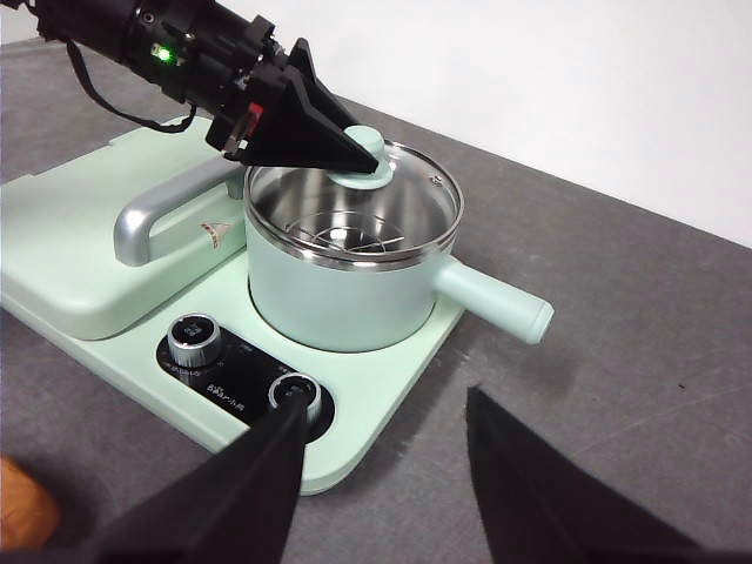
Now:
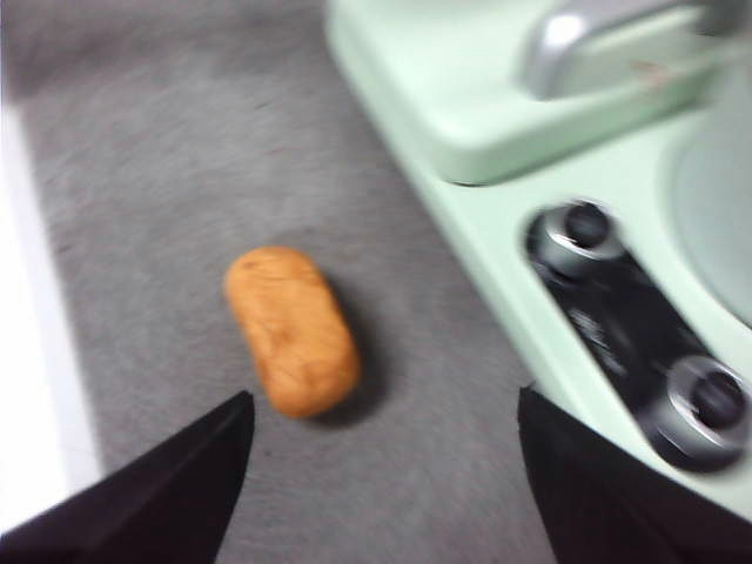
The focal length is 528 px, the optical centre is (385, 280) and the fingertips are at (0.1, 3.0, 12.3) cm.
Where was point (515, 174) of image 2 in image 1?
[143, 318]
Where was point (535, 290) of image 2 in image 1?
[182, 388]
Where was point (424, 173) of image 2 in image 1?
[74, 340]
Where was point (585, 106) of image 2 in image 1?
[172, 260]
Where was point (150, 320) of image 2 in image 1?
out of view
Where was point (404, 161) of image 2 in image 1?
[58, 339]
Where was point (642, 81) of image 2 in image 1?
[209, 234]
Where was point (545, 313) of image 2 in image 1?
[194, 399]
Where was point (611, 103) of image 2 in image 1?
[192, 253]
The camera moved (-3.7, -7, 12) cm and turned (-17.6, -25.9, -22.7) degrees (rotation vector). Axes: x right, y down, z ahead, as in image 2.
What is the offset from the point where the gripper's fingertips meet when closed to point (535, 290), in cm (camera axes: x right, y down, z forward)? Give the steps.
Same point in image 1: (182, 388)
Lens distortion: small
Without the rotation = (182, 388) rotated by (17.6, 25.9, 22.7) degrees = (433, 189)
Parallax in x = 433 − 535 = -102 px
Pixels from centre = 433 − 385 = 48 px
Depth = (focal length × move right − pixels from centre × move ahead) / parallax = (528 × (-3.7) − 48 × 12) / (-102) = (-1953.6 − 576) / (-102) = -2529.6 / (-102) = 24.8 cm
Right of the camera = (x − centre x) × depth / focal length = (535 − 385) × 24.8 / 528 = 7.0 cm
Down from the camera = (y − centre y) × depth / focal length = (290 − 280) × 24.8 / 528 = 0.5 cm
Offset = (right, down, depth) − fingertips = (7.0, 0.5, 24.8) − (0.1, 3.0, 12.3) = (6.9, -2.5, 12.5) cm
Between the fingers? no
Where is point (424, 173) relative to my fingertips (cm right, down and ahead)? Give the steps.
Same point in image 1: (74, 340)
Lens distortion: small
Without the rotation = (74, 340) rotated by (17.6, 25.9, 22.7) degrees = (364, 112)
Parallax in y = 112 − 173 = -61 px
Pixels from centre = 112 − 280 = -168 px
Depth = (focal length × move down − pixels from centre × move ahead) / parallax = (528 × (-7) − (-168) × 12) / (-61) = (-3696 − (-2016)) / (-61) = -1680 / (-61) = 27.5 cm
Right of the camera = (x − centre x) × depth / focal length = (424 − 385) × 27.5 / 528 = 2.0 cm
Down from the camera = (y − centre y) × depth / focal length = (173 − 280) × 27.5 / 528 = -5.6 cm
Offset = (right, down, depth) − fingertips = (2.0, -5.6, 27.5) − (0.1, 3.0, 12.3) = (1.9, -8.6, 15.2) cm
Between the fingers? no
